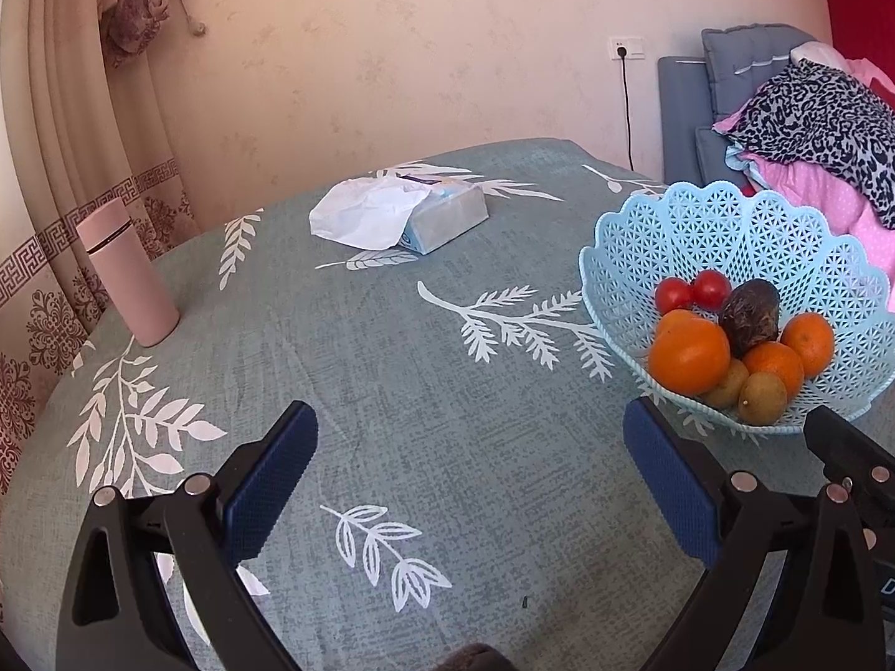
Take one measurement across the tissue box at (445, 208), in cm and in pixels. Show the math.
Real size ≈ 6.5 cm
Edge pixels: (440, 246), (450, 180)
Apparent size = √((450 - 440)² + (246 - 180)²) = 67 px
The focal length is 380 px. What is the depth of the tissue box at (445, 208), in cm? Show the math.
Depth = focal length × real size / apparent size = 380 × 6.5 / 67 = 36.9 cm
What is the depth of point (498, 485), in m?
0.17
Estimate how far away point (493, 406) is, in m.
0.21
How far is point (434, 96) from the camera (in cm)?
101.2
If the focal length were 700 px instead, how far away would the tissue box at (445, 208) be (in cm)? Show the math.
Depth = focal length × real size / apparent size = 700 × 6.5 / 67 = 67.9 cm
